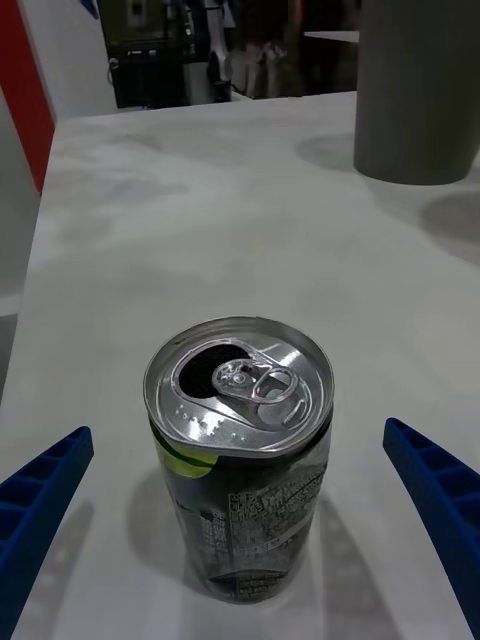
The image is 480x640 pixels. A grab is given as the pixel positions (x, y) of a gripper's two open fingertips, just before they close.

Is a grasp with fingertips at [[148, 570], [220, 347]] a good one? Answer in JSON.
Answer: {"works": true}

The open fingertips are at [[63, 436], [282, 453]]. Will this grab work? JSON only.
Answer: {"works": false, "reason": "finger_hits_object"}

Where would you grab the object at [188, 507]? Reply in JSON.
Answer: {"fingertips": [[128, 441], [357, 437]]}

